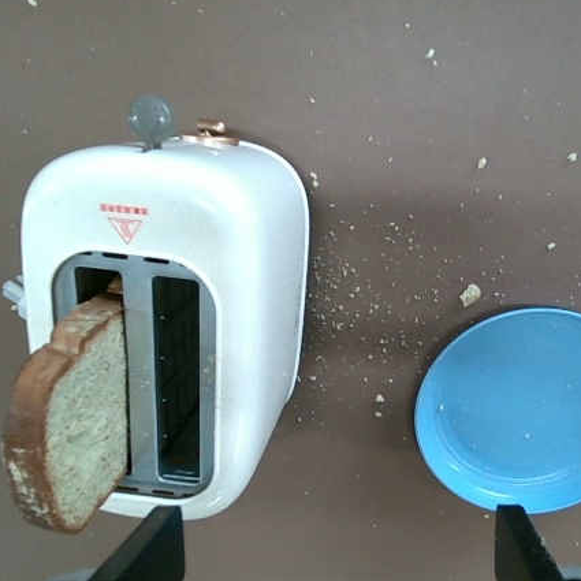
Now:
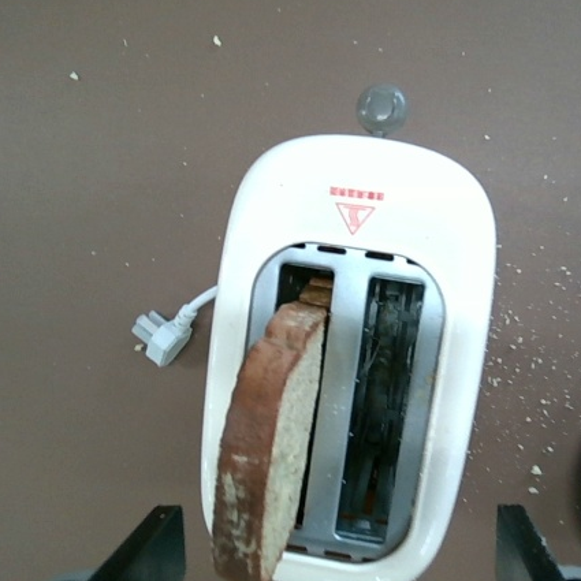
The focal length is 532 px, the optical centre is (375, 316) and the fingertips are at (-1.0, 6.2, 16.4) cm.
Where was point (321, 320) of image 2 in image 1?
[112, 317]
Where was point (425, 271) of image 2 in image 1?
[195, 273]
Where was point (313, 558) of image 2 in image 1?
[142, 496]
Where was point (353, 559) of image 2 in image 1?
[175, 495]
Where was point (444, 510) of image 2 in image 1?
[245, 454]
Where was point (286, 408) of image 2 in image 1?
[64, 404]
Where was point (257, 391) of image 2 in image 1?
[26, 399]
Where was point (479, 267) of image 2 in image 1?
[241, 267]
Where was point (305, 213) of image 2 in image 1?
[83, 227]
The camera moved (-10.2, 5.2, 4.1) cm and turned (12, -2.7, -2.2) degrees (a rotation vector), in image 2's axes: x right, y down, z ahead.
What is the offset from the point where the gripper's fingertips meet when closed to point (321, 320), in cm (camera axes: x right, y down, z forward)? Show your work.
Same point in image 1: (112, 317)
Lens distortion: small
Corrected for the turn = (112, 317) rotated by (-12, 2.7, 2.2) degrees = (136, 419)
Disparity in x = 136 - 321 = -185 px
Pixels from centre = 136 - 375 = -239 px
Depth = (focal length * move right - pixels from centre * move ahead) / disparity = (532 * (-10.2) - (-239) * 4.1) / (-185) = (-5426.4 - (-979.9)) / (-185) = -4446.5 / (-185) = 24.0 cm
Right of the camera = (x - centre x) * depth / focal length = (321 - 375) * 24.0 / 532 = -2.4 cm
Down from the camera = (y - centre y) * depth / focal length = (320 - 316) * 24.0 / 532 = 0.2 cm
From the fingertips = (right, down, depth) - fingertips = (-2.4, 0.2, 24.0) - (-1.0, 6.2, 16.4) = (-1.4, -6.0, 7.6) cm
If I closed now, would that point be between the fingertips? no
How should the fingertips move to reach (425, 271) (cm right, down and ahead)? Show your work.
Same point in image 1: (195, 273)
Lens distortion: small
Corrected for the turn = (195, 273) rotated by (-12, 2.7, 2.2) degrees = (222, 378)
Disparity in x = 222 - 425 = -203 px
Pixels from centre = 222 - 375 = -153 px
Depth = (focal length * move right - pixels from centre * move ahead) / disparity = (532 * (-10.2) - (-153) * 4.1) / (-203) = (-5426.4 - (-627.3)) / (-203) = -4799.1 / (-203) = 23.6 cm
Right of the camera = (x - centre x) * depth / focal length = (425 - 375) * 23.6 / 532 = 2.2 cm
Down from the camera = (y - centre y) * depth / focal length = (271 - 316) * 23.6 / 532 = -2.0 cm
From the fingertips = (right, down, depth) - fingertips = (2.2, -2.0, 23.6) - (-1.0, 6.2, 16.4) = (3.2, -8.2, 7.2) cm
If I closed now, would that point be between the fingertips? no
